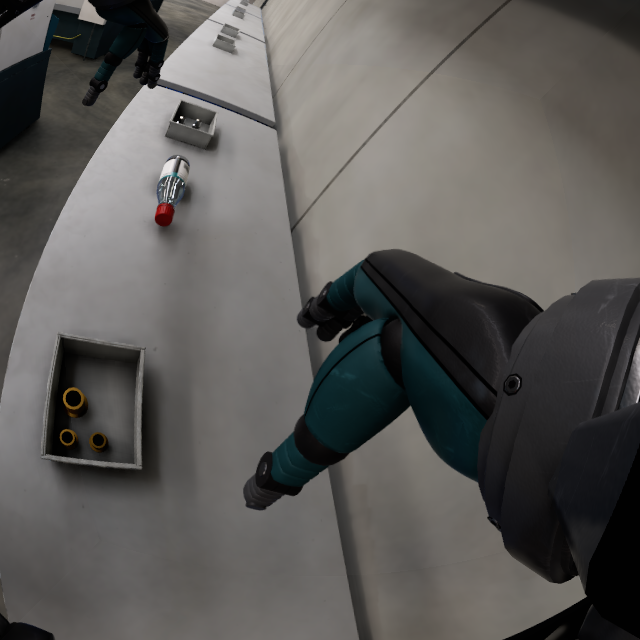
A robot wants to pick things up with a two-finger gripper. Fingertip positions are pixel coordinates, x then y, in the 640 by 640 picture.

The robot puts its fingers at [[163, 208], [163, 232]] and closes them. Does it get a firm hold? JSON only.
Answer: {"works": true}

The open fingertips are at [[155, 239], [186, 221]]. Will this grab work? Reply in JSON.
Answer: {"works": false, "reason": "slips"}

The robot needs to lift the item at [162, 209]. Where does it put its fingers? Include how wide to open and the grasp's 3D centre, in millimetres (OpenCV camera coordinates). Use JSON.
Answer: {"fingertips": [[148, 215], [176, 223]], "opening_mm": 55, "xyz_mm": [-291, -186, 535]}

